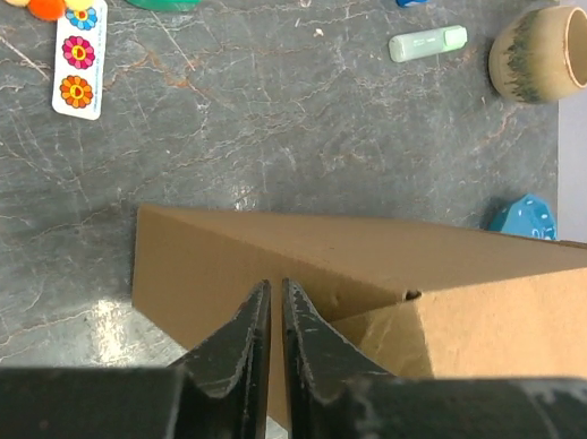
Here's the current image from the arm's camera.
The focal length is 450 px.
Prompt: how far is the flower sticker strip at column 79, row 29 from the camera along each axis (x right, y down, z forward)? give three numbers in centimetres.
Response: [-11.0, -11.0, 24.0]

